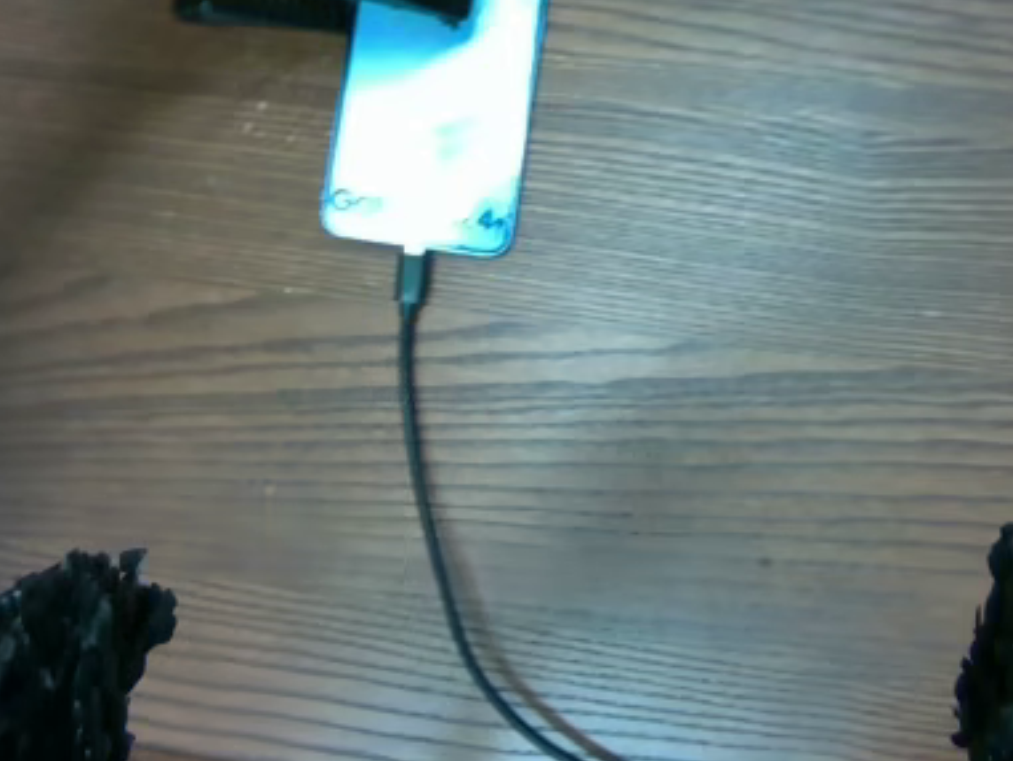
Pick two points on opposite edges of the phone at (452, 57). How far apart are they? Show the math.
Actual size ≈ 7.7 cm
Opposite edges: (351, 43), (535, 70)
Size in the image = √((535 − 351)² + (70 − 43)²) = 186 px
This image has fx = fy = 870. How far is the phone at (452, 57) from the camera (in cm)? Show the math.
Depth = focal length × actual size / size in the image = 870 × 7.7 / 186 = 36.0 cm
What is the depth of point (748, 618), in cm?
33.4
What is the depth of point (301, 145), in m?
0.365
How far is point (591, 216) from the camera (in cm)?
34.9
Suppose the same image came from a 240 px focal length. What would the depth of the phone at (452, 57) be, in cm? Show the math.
Depth = focal length × actual size / size in the image = 240 × 7.7 / 186 = 9.9 cm
